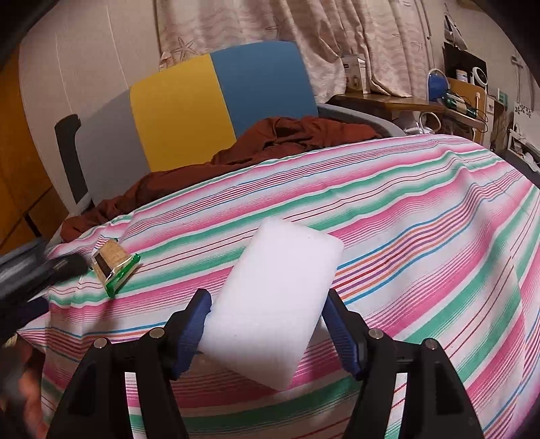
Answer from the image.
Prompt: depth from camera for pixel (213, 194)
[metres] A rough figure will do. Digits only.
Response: 0.28

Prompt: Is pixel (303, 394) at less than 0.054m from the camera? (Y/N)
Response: N

